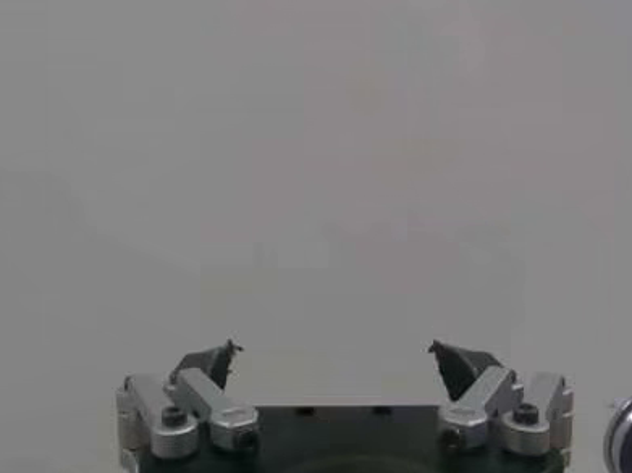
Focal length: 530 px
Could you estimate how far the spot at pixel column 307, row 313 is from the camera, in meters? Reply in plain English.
From the viewpoint of this photo, the spot at pixel column 307, row 313 is 0.569 meters away.
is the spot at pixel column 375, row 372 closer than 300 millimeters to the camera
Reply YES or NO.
NO
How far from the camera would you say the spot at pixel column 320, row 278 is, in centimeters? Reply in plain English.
The z-distance from the camera to the spot at pixel column 320, row 278 is 57.0 centimeters.
